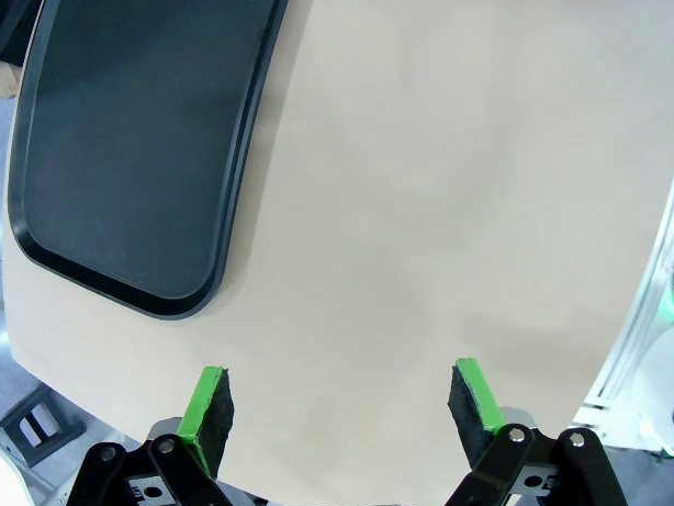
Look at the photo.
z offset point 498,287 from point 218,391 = 14.1 cm.
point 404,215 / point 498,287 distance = 8.3 cm.
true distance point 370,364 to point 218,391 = 18.3 cm.
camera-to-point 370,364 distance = 28.8 cm.
